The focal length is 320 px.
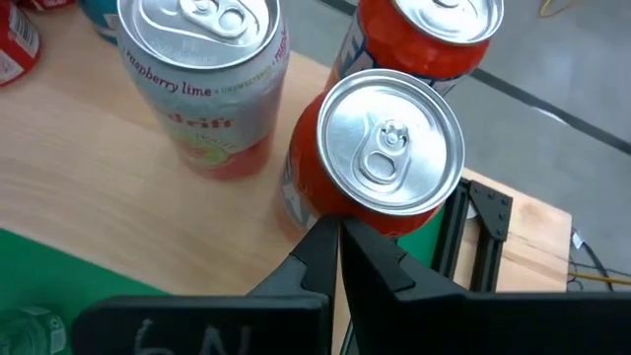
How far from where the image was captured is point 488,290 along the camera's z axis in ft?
1.24

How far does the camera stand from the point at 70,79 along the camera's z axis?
0.709ft

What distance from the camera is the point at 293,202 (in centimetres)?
14.1

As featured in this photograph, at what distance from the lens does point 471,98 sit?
1.58 m

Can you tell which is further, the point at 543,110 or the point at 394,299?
the point at 543,110

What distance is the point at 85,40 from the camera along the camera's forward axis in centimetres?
22.5

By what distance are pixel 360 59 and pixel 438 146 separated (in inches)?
2.66

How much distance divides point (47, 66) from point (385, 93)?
233 millimetres

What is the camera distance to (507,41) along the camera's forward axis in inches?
68.15

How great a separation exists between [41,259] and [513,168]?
1.71m

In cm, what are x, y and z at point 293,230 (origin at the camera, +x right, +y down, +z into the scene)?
(-1.3, 3.7, 21.5)

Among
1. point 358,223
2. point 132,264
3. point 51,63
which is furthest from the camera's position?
point 51,63

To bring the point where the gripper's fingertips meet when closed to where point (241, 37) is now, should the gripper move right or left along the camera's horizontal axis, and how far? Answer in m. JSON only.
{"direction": "left", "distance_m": 0.036}

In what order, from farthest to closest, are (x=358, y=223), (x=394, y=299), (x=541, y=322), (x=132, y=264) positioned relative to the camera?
1. (x=132, y=264)
2. (x=358, y=223)
3. (x=394, y=299)
4. (x=541, y=322)

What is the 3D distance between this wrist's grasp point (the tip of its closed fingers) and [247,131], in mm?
66

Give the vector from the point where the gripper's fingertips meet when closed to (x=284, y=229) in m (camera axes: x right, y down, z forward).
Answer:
(-0.030, 0.018, 0.106)

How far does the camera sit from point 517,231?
0.42 metres

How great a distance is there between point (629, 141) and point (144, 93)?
2.34 metres

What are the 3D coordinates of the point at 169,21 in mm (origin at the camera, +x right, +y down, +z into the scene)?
(-48, -51, 106)

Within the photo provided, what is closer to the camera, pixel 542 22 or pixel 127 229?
pixel 127 229

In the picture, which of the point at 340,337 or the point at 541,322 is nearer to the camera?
the point at 541,322

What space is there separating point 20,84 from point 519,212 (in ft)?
1.74

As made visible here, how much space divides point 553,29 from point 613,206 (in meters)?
1.03

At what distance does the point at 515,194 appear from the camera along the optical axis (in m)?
0.44

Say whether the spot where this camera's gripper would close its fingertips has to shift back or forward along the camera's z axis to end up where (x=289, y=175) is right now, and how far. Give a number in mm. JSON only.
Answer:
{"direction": "forward", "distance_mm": 25}

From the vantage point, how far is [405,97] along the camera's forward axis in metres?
0.12

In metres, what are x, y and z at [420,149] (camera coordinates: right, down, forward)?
(0.037, -0.009, 0.112)
